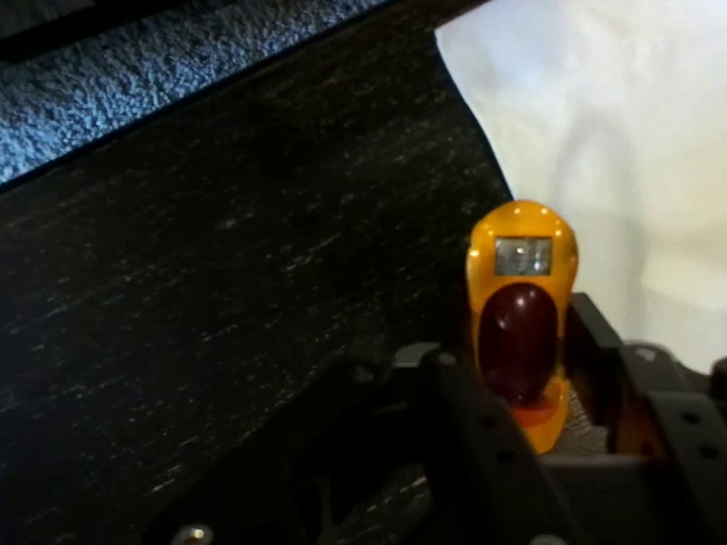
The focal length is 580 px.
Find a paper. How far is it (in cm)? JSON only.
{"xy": [688, 102], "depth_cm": 19.5}
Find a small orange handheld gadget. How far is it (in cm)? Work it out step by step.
Position in the image: (523, 246)
Endpoints: (470, 323), (564, 328)
Size in pixels = sqrt((564 - 470)**2 + (328 - 323)**2) = 94 px
Actual size ~ 2.5 cm
Distance = focal length * actual size / size in pixels = 580 * 2.5 / 94 = 15.4 cm
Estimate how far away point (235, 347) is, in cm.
19.4
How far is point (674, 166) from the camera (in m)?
0.198
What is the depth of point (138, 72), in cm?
56.8
